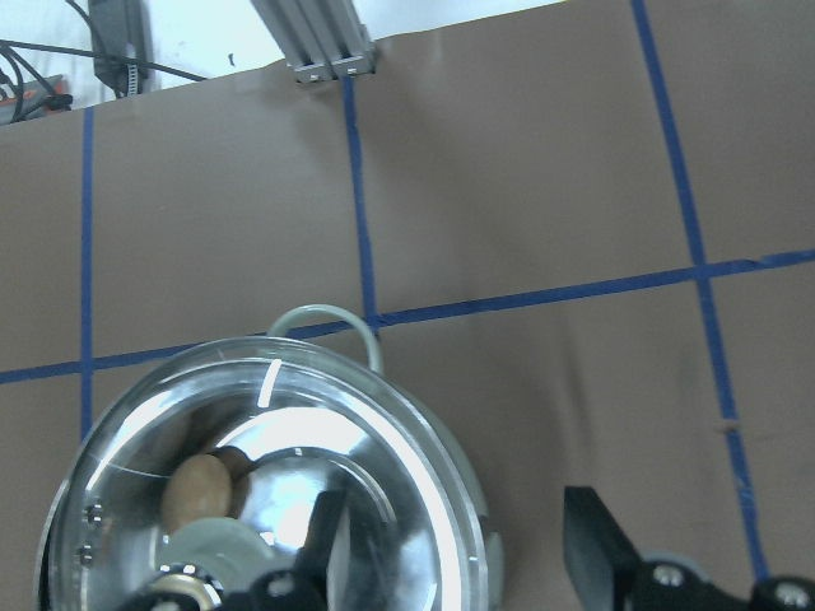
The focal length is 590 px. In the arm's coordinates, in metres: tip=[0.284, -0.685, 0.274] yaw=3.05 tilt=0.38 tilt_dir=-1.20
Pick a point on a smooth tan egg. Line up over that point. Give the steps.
Smooth tan egg: at (199, 486)
Where the gripper would land: (497, 476)
Gap right in the image ≈ -0.186 m
Gap up in the image ≈ -0.001 m
Image right, in the arm's axes = (cos(yaw), sin(yaw)) = (cos(3.05), sin(3.05)) = (-0.996, 0.091)
Image up, in the arm's axes = (-sin(yaw), cos(yaw)) = (-0.091, -0.996)
Move = gap right × image right + gap up × image up = -0.186 × (-0.996, 0.091) + (-0.001) × (-0.091, -0.996) = (0.185, -0.016) m
Target = tip + move = (0.284, -0.685) + (0.185, -0.016) = (0.469, -0.701) m
Distance to move = √(0.185² + (-0.016)²) = 0.186 m
Already lined up (within 0.02 m)? 0.186 ≥ 0.02, so no
